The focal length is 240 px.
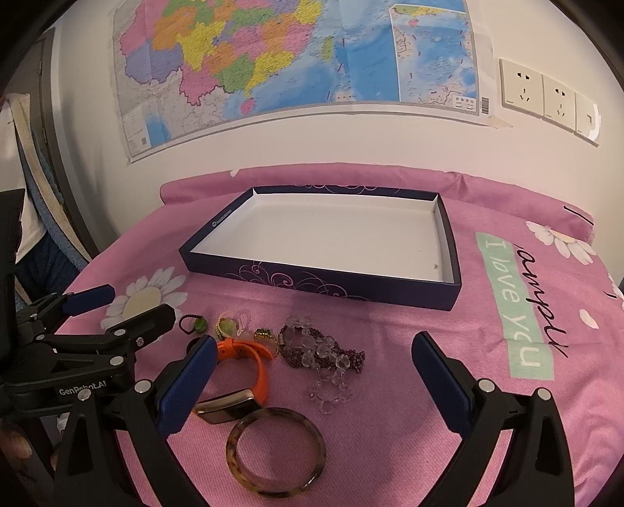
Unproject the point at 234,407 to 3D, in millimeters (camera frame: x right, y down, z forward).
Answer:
(-49, 85, 124)

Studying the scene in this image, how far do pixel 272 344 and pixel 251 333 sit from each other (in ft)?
0.08

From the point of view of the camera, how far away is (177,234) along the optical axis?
1.169 ft

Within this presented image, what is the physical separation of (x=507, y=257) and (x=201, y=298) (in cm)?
34.9

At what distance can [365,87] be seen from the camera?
29.6cm

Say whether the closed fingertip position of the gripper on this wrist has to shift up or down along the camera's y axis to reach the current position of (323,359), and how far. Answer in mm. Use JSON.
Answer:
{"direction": "down", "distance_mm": 24}

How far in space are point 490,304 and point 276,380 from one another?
0.650 ft

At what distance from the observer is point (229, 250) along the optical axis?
292 mm

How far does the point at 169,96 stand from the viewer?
38.5 centimetres

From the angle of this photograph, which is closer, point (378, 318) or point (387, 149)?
point (378, 318)

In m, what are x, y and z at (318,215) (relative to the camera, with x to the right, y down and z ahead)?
(0.007, -0.076, 0.331)

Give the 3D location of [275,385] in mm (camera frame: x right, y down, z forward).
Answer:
(-27, 82, 155)

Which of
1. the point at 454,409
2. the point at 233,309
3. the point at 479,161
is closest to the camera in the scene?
the point at 454,409

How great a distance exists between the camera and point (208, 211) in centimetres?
39.7

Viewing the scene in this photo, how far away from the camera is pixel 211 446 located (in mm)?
118

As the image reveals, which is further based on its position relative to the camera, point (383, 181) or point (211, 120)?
point (211, 120)

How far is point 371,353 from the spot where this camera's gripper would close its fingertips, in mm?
61

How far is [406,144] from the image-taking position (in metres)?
0.34

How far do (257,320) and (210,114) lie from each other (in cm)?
45.9

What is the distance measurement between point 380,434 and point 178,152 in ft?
2.19

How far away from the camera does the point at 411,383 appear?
0.14 meters

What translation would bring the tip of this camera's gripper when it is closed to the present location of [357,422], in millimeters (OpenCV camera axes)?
(26, 60, -2)

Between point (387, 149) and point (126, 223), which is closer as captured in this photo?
point (387, 149)

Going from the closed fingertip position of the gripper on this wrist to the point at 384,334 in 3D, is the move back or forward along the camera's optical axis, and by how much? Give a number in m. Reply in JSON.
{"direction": "forward", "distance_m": 0.047}

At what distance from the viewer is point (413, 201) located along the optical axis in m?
0.31

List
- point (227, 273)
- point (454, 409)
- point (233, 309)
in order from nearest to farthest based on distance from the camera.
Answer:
point (454, 409) < point (233, 309) < point (227, 273)

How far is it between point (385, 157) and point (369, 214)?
0.435ft
